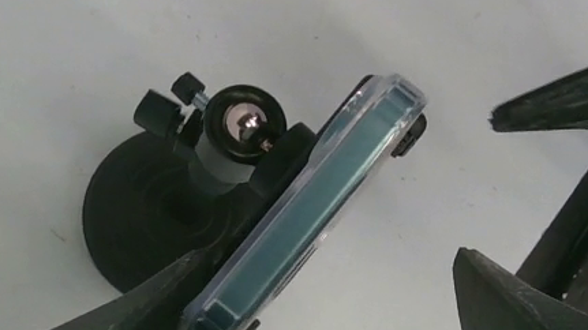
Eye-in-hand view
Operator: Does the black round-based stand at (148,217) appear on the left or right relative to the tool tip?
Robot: I'd say left.
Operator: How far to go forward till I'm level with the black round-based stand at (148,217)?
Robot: Roughly 4in ahead of the tips.
